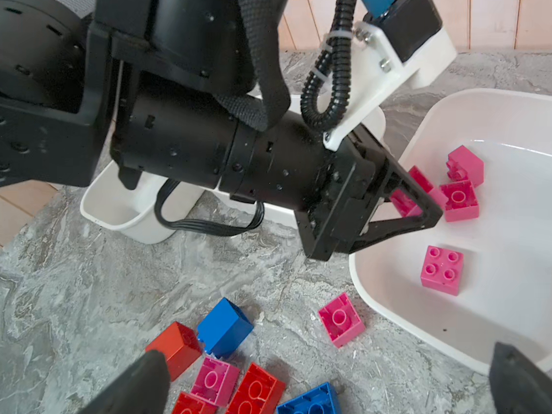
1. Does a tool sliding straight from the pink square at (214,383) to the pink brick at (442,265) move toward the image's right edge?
Yes.
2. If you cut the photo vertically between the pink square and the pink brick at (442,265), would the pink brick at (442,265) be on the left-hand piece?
No.
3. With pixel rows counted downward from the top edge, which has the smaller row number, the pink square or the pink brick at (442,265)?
The pink brick.
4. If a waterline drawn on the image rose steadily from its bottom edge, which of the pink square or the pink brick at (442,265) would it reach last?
The pink brick.
